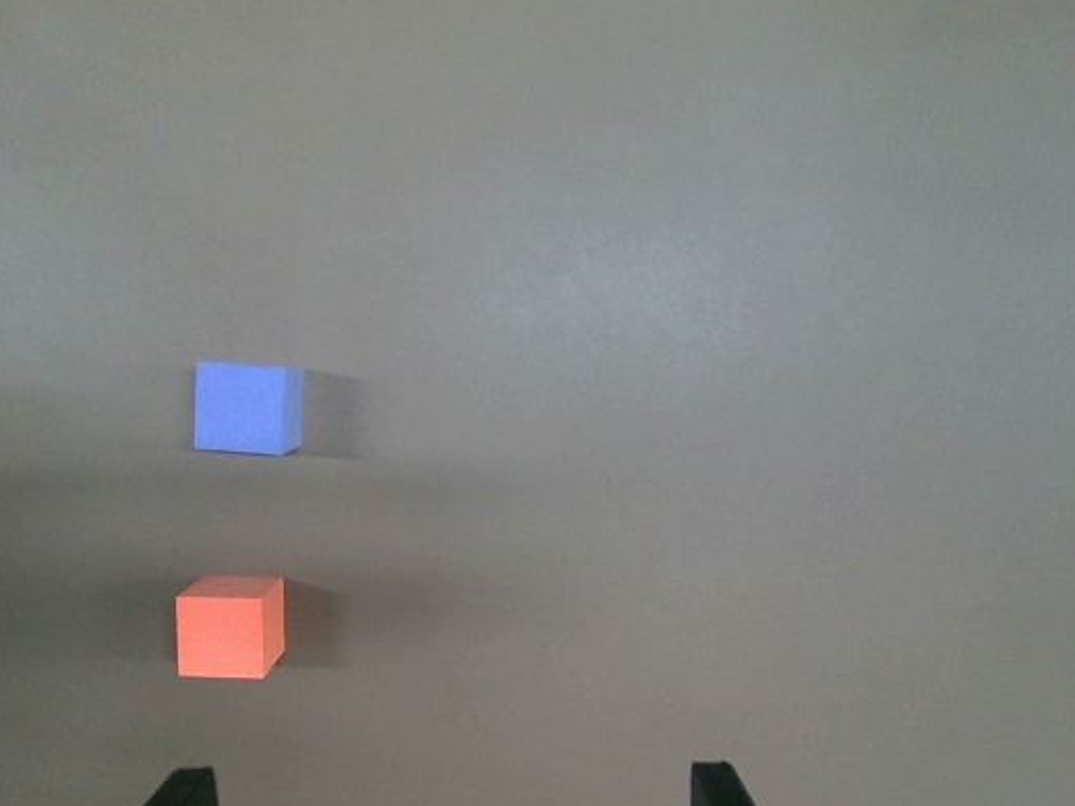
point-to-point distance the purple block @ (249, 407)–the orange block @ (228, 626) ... 15.8 centimeters
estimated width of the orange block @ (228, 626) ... 7.9 centimeters
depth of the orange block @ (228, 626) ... 57.2 centimeters
